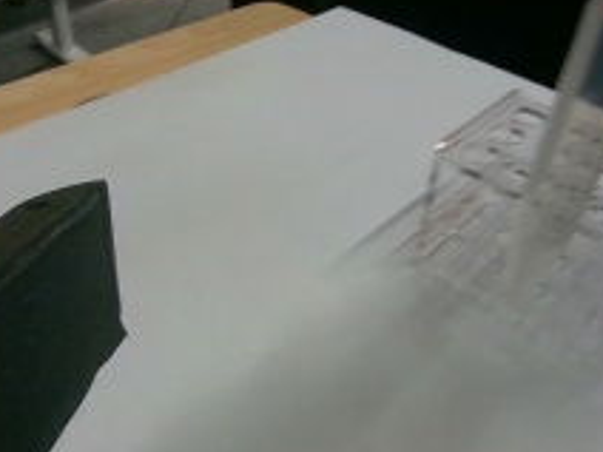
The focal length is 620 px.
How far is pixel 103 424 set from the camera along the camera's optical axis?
249 mm

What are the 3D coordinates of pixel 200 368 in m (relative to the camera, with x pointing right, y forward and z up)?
(-0.042, 0.270, -0.060)

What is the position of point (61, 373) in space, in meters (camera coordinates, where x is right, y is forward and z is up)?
(-0.030, 0.080, -0.018)

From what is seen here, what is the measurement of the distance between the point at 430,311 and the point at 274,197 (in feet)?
0.38

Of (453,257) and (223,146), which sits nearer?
(453,257)

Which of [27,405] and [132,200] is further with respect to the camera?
[132,200]

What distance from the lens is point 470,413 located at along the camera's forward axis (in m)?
0.26

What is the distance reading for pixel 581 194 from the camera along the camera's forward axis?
0.15 meters

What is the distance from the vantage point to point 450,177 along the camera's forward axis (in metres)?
0.28

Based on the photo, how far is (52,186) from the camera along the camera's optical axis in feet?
1.18

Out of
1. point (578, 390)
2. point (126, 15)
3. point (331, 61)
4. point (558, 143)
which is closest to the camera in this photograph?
point (558, 143)

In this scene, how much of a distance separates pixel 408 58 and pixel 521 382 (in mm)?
316

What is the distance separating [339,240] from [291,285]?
0.139ft

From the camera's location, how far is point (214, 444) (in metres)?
0.24

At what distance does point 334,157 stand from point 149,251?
0.13 metres

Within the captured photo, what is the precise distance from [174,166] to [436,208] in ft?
0.55

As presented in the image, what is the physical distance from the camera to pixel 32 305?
0.07 metres

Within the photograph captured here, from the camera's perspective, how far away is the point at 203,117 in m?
0.42

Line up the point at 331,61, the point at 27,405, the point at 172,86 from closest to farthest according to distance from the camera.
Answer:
the point at 27,405, the point at 172,86, the point at 331,61

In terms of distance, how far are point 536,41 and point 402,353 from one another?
0.81 meters

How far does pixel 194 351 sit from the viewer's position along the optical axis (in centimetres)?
27.6

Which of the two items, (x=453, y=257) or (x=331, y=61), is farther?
(x=331, y=61)

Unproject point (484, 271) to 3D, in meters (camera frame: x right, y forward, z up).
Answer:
(0.094, 0.313, -0.023)
